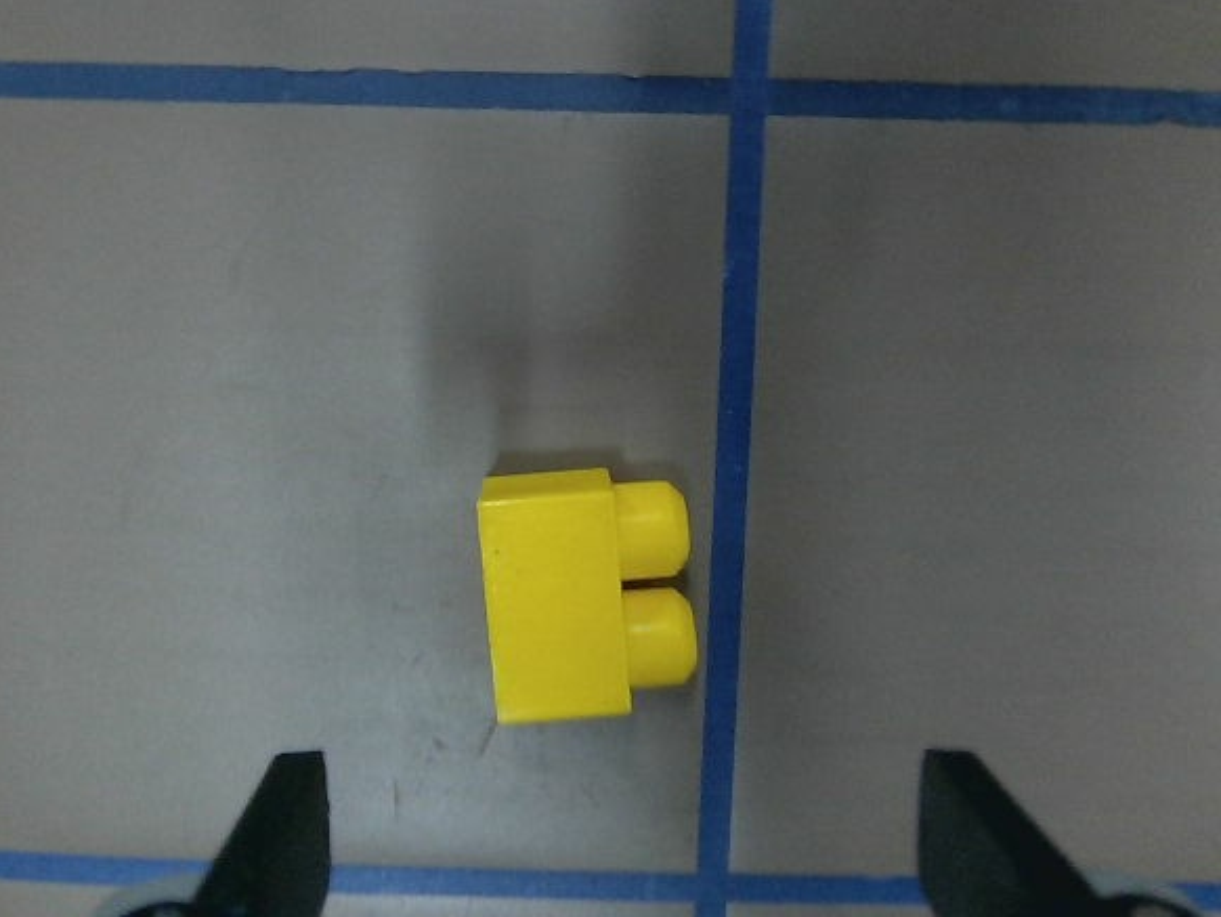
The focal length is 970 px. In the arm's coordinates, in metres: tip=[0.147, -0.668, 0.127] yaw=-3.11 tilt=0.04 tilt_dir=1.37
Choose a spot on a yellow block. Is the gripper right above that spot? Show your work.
Yellow block: at (575, 638)
Where the gripper would land: (605, 578)
Offset right in the image ≈ -0.008 m
Offset up in the image ≈ -0.017 m
Image right, in the arm's axes = (cos(yaw), sin(yaw)) = (cos(-3.11), sin(-3.11)) = (-1.000, -0.032)
Image up, in the arm's axes = (-sin(yaw), cos(yaw)) = (0.032, -1.000)
Move = offset right × image right + offset up × image up = -0.008 × (-1.000, -0.032) + (-0.017) × (0.032, -1.000) = (0.007, 0.017) m
New position = tip + move = (0.147, -0.668) + (0.007, 0.017) = (0.154, -0.651) m
Distance to move = √(0.007² + 0.017²) = 0.018 m
Lined up (within 0.02 m)? 0.018 < 0.02, so yes
